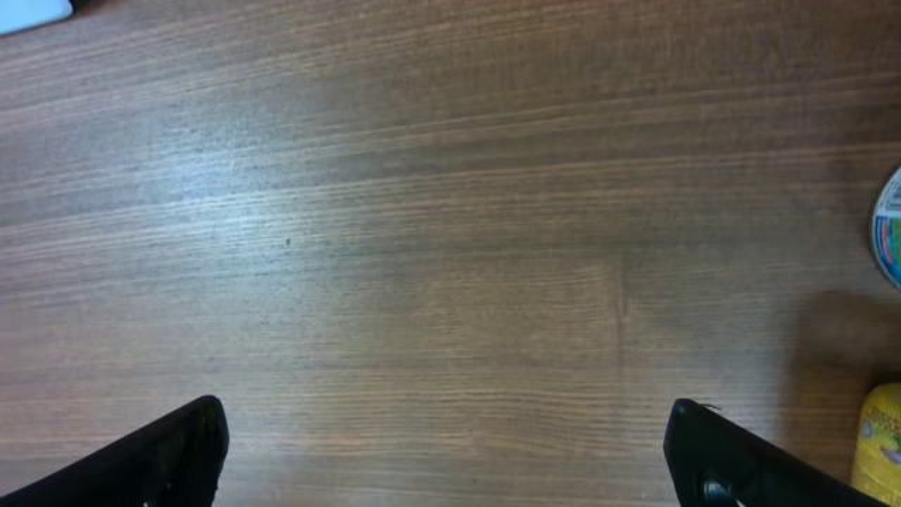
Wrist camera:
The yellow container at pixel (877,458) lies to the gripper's right.
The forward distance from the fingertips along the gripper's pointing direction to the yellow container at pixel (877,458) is 6 centimeters.
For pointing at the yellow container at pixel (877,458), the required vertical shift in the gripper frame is down.
